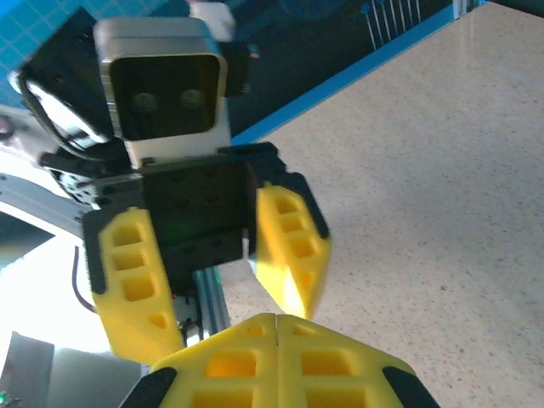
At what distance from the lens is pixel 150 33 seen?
115 millimetres

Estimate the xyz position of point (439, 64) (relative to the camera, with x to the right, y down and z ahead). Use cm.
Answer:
(31.2, -27.0, 62.1)

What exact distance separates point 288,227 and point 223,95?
6.4 cm

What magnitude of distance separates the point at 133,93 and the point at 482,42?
2.288 feet

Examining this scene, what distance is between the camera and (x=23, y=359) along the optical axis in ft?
1.82

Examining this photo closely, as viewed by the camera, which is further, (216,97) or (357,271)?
(357,271)

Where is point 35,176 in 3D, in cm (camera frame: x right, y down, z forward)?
(-20.1, -2.6, 27.8)

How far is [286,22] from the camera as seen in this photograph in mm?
664

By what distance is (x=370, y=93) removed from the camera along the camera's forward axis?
2.163ft

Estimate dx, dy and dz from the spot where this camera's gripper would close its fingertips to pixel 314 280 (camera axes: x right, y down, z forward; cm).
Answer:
(1.5, -0.5, 4.2)

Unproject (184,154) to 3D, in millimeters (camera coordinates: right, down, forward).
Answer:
(-46, -27, 172)

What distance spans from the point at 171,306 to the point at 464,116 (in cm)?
56.4

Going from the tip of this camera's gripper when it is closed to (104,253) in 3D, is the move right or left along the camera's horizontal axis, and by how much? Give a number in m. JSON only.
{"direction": "left", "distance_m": 0.065}

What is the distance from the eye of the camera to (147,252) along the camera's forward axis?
5.03 inches

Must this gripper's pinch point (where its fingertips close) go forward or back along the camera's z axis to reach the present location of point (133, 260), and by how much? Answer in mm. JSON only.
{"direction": "forward", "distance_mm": 35}

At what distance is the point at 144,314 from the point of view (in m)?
0.12

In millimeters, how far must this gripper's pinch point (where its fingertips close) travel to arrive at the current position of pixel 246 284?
446

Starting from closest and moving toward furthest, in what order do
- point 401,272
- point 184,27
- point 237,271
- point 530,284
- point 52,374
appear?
point 184,27 < point 530,284 < point 401,272 < point 237,271 < point 52,374

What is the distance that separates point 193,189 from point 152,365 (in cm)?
8.2

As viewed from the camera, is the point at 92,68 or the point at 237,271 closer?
the point at 92,68

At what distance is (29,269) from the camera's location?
0.84 metres

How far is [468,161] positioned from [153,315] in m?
0.50

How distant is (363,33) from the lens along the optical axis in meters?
0.73

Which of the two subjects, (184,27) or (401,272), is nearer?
(184,27)

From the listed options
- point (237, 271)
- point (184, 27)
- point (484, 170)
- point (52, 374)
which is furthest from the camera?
point (52, 374)

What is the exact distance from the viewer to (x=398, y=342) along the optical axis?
38.6 cm

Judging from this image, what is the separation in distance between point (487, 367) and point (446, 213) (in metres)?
0.19
